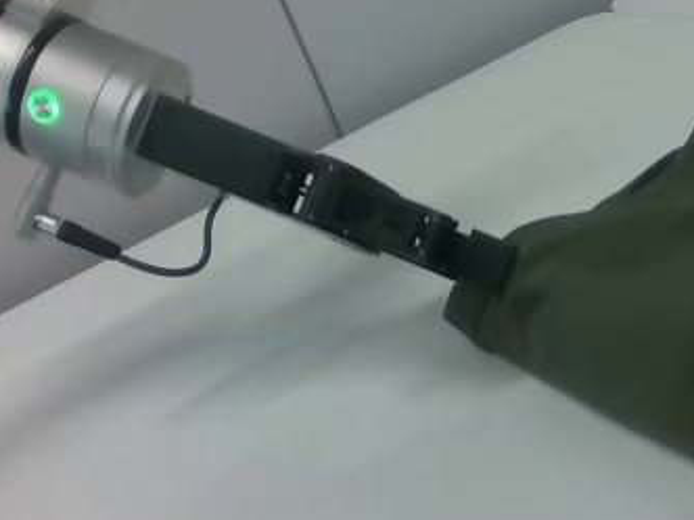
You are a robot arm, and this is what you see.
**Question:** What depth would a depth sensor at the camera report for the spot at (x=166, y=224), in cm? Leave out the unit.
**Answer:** 84.9

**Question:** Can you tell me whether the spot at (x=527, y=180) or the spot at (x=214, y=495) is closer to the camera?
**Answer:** spot at (x=214, y=495)

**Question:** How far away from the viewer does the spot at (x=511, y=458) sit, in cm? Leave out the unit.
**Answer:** 42.2

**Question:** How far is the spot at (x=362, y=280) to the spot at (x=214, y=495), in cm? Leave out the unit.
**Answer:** 16.0

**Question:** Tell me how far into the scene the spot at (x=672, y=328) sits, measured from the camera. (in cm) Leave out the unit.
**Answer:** 43.9

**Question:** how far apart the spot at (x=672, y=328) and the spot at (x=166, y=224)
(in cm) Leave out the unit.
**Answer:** 47.4

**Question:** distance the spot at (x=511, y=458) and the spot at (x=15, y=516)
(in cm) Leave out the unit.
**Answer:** 22.6

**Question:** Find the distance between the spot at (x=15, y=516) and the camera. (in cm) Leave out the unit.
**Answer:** 53.7

